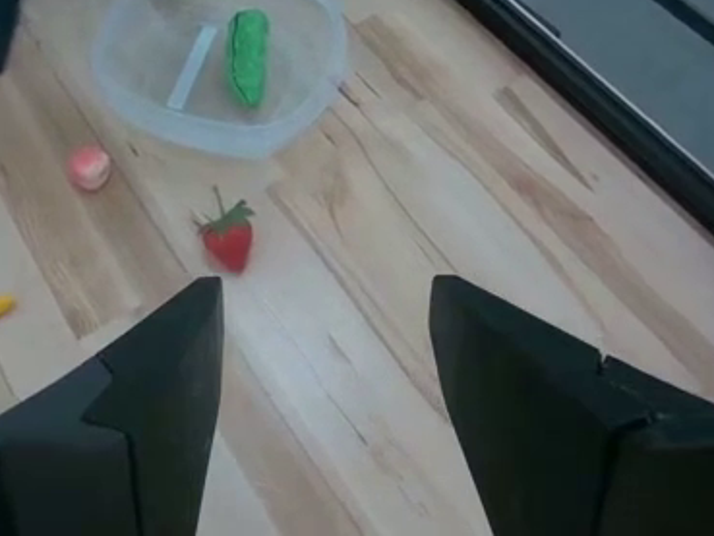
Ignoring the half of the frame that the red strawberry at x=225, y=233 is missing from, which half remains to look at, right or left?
left

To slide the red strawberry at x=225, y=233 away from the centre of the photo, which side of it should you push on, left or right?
right

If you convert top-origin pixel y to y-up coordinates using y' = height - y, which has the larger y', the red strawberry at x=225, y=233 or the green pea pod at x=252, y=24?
the green pea pod

